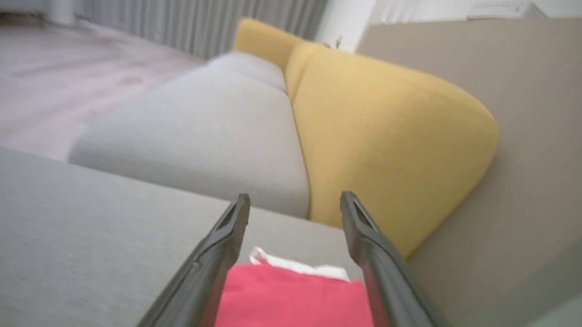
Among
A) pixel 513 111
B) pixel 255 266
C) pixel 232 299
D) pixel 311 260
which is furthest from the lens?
pixel 513 111

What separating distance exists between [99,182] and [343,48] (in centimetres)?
192.8

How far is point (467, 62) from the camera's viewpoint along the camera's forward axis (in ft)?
2.069

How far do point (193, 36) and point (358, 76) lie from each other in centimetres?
326.2

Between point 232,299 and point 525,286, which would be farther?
point 525,286

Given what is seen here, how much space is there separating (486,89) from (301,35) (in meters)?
3.127

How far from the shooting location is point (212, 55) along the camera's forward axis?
3.129m

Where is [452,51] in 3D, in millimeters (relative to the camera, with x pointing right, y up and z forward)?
(515, 418, 695)

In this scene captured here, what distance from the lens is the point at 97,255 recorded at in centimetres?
23.3

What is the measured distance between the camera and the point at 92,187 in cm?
31.4

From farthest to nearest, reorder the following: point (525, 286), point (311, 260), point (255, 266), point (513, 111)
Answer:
point (513, 111)
point (525, 286)
point (311, 260)
point (255, 266)

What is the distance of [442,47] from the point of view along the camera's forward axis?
2.429 feet

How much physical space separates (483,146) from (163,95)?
86.2cm

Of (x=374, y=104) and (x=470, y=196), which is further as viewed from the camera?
(x=470, y=196)

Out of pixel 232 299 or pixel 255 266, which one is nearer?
pixel 232 299

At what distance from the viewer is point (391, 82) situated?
47.5 centimetres

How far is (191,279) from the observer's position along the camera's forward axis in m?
0.066

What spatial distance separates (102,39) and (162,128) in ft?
9.030

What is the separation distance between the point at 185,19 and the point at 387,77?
3.418 meters

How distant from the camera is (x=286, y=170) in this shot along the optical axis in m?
0.603

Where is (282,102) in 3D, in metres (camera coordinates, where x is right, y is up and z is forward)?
(-0.048, 0.411, 1.158)

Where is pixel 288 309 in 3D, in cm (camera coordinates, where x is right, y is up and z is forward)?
(-0.3, -11.4, 19.8)

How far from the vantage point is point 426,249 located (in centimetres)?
60.4
